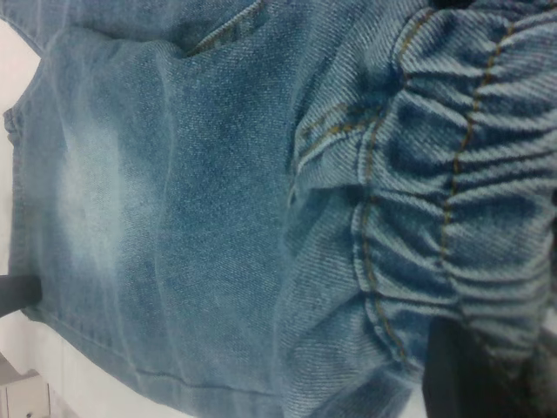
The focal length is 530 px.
Does the camera see the point at [66, 375] from a shorter distance than the point at [24, 371]?
yes

What's the depth to the point at [55, 392]?
45.2 centimeters

Depth estimate for the point at [17, 125], please.
43.6 centimeters

Can you estimate how far the point at [19, 225] is from the point at [55, 392]?
14.7 centimeters

Which of the point at [37, 293] and the point at [20, 371] is the camera farther from?
the point at [20, 371]

More than 65 centimeters between the camera and the point at [19, 225]?
no

